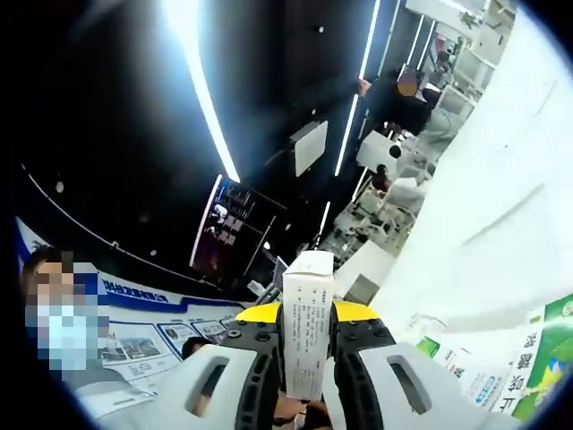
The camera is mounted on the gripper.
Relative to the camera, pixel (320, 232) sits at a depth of 5.60 m.
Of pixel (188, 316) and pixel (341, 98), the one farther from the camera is pixel (341, 98).
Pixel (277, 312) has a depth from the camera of 0.09 m.
